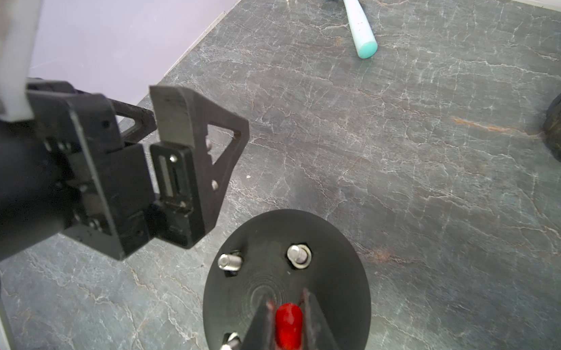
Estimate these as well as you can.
Question: Depth to the point at 475,305, please. Round it.
Answer: ~19 centimeters

Question: Depth of the point at 293,104 from the viewer? Round it.
Answer: ~30 centimeters

Question: Could you estimate how far the point at 519,178 is from the camera? Round it.
Answer: ~21 centimeters

Question: Verify: the point at 274,233 has smaller depth from the camera than the point at 533,104. (Y/N)
Answer: Y

Question: Give the depth of the point at 520,109 relative to the camera. Round it.
Answer: ~23 centimeters

Question: How much distance lies between the point at 520,109 and the point at 519,178, point to point? Round it.
Answer: ~8 centimeters

Question: What is the depth value of the point at 530,151? Round it.
Answer: ~22 centimeters

